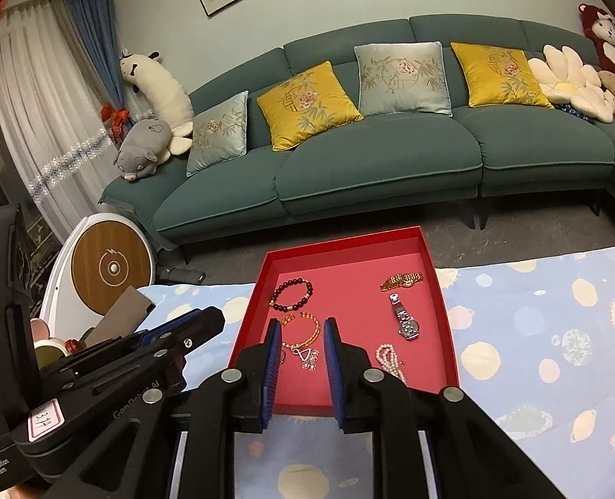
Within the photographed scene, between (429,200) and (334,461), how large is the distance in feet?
2.70

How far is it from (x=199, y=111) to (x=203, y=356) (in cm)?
162.5

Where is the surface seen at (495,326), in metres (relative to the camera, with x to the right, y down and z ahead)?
(0.217, 0.087, 0.238)

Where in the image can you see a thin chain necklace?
(307, 356)

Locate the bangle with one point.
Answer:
(303, 330)

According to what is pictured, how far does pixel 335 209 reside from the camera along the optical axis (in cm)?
89.7

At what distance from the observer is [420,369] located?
0.24 m

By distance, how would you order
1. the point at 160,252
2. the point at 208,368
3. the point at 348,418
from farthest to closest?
the point at 160,252
the point at 208,368
the point at 348,418

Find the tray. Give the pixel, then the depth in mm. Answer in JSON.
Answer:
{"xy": [344, 245], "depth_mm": 384}

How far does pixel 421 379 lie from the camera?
23.2 cm

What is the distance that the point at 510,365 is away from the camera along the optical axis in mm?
197

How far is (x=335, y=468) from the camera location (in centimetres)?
18.7

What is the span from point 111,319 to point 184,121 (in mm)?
1452

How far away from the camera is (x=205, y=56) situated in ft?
4.19

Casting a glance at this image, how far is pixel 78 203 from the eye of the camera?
1072mm

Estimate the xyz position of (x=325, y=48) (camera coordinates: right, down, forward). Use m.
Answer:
(0.101, -1.044, 1.074)

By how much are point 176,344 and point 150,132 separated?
143.6cm

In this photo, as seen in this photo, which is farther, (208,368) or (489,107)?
(489,107)

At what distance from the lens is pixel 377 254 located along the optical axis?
15.16 inches

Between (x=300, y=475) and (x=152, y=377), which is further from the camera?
(x=300, y=475)
